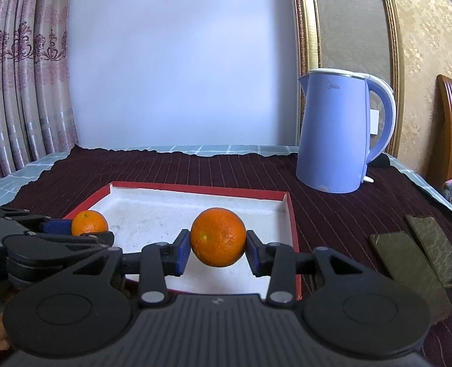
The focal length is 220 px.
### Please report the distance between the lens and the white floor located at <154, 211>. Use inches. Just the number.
13.5

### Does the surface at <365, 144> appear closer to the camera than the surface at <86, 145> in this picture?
Yes.

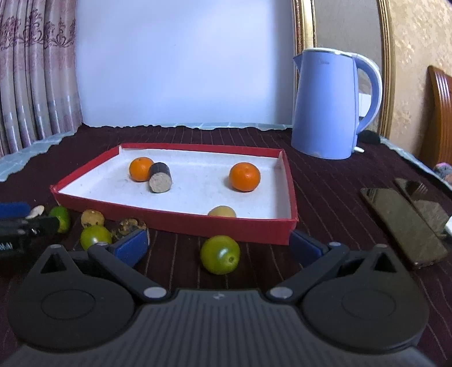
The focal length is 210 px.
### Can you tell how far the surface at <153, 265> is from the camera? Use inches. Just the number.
7.1

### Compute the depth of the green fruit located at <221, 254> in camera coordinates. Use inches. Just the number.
6.6

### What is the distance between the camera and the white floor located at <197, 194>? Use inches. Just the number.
11.4

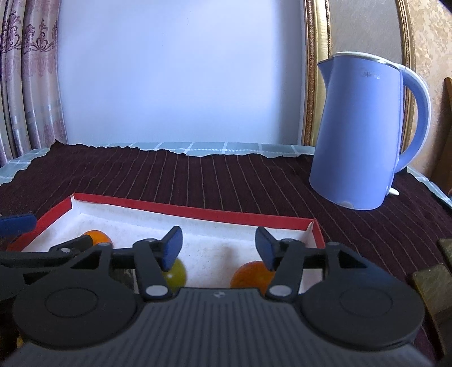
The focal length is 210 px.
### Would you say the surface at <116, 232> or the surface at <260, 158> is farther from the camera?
surface at <260, 158>

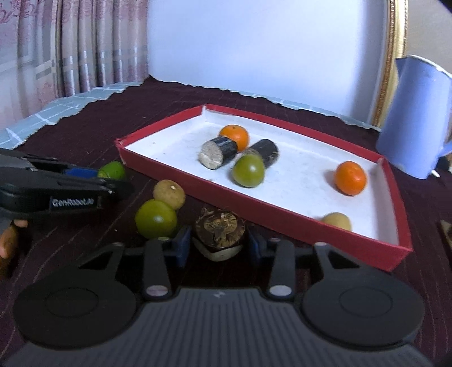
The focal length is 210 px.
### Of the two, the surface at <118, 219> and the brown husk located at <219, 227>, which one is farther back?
surface at <118, 219>

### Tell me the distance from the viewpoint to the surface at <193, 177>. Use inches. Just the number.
7.2

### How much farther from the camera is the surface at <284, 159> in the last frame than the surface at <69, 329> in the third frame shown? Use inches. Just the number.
9.7

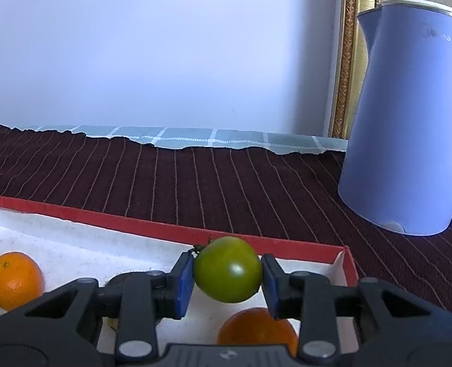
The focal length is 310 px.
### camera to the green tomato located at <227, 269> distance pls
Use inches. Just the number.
5.0

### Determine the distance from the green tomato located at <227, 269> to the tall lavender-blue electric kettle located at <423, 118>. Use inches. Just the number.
9.5

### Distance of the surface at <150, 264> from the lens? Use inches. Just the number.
8.9

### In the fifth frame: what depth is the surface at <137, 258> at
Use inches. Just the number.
8.9

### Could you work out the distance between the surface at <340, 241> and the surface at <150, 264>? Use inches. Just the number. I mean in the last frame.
6.6

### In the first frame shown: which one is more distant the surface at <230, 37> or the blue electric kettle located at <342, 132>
surface at <230, 37>

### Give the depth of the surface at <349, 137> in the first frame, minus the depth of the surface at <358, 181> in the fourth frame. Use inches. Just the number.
6.0

